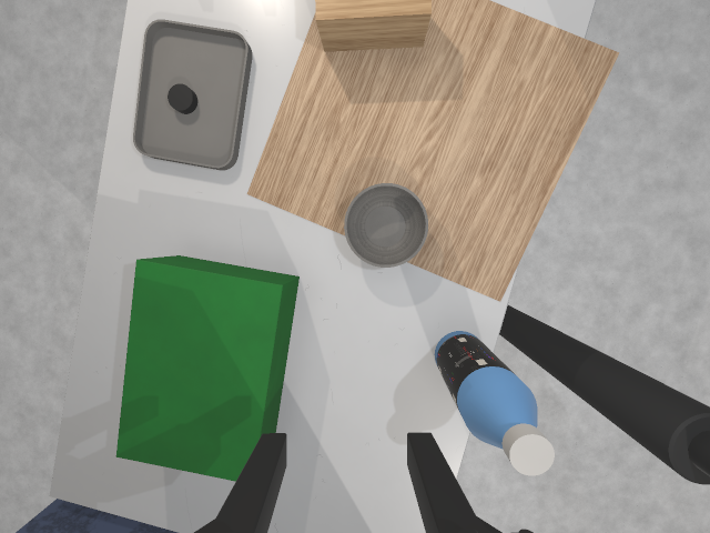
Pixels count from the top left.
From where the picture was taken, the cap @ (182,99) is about forty centimetres away.
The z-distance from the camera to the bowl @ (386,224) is forty centimetres.
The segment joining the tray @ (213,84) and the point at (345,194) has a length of twenty-one centimetres.
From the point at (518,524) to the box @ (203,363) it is one hundred forty-two centimetres.
